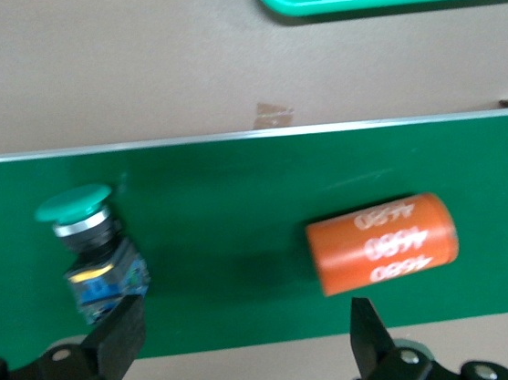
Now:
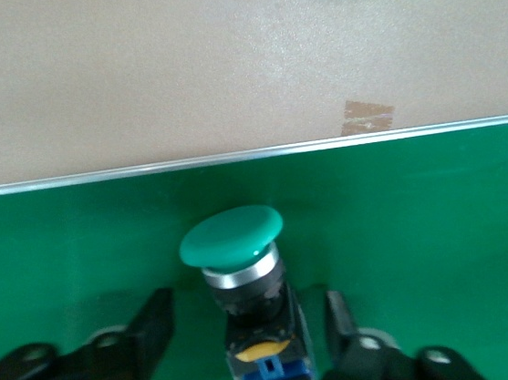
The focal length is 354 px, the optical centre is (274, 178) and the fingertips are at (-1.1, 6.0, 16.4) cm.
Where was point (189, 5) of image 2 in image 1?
[138, 23]
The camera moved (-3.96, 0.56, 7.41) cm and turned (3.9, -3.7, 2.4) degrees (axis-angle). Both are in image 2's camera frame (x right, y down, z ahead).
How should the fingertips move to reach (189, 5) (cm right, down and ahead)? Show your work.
Match in image 1: (138, 23)
Lens distortion: small
Corrected for the turn = (138, 23) rotated by (-3.9, 3.7, -2.4) degrees = (161, 59)
Parallax in y = 59 - 5 = 54 px
Pixels from centre = 59 - 178 = -119 px
Depth = (focal length · move down - pixels from centre · move ahead) / parallax = (354 · 0.56 - (-119) · 7.41) / 54 = (198.24 - (-881.79)) / 54 = 1080.03 / 54 = 20.0 cm
Right of the camera = (x - centre x) · depth / focal length = (189 - 274) · 20.0 / 354 = -4.8 cm
Down from the camera = (y - centre y) · depth / focal length = (5 - 178) · 20.0 / 354 = -9.8 cm
From the fingertips = (right, down, depth) - fingertips = (-4.8, -9.8, 20.0) - (-1.1, 6.0, 16.4) = (-3.7, -15.8, 3.6) cm
Between the fingers? no
